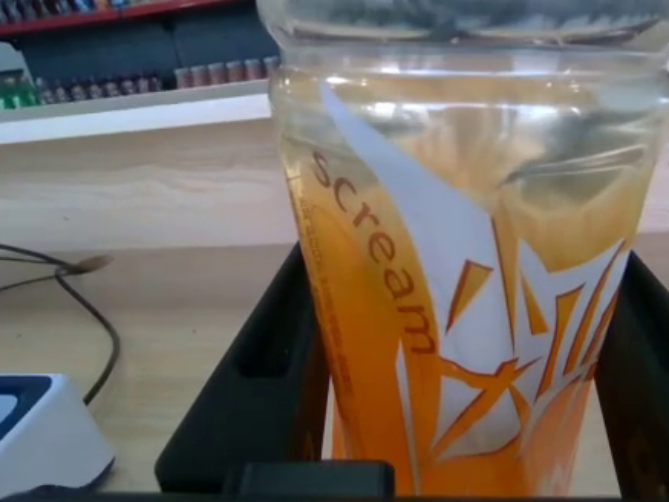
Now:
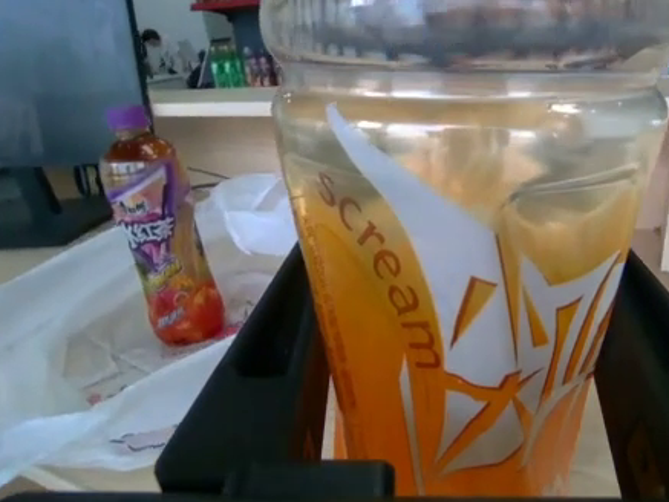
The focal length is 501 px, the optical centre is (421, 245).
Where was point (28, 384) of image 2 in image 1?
out of view
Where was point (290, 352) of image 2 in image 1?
on the gripper
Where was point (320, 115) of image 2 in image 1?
moved
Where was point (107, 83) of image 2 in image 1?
out of view
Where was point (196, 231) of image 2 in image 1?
out of view
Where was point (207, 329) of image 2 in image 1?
out of view
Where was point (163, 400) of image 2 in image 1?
out of view
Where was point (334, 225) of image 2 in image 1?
moved
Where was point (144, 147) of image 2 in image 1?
out of view
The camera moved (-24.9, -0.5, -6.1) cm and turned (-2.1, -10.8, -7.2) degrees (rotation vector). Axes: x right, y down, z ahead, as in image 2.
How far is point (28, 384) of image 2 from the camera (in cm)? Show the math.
Same point in image 1: out of view, so can't triangulate
Estimated depth ≈ 40.2 cm
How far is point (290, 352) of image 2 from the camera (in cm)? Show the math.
Same point in image 1: it moves with the camera, so can't triangulate
Estimated depth ≈ 8.5 cm
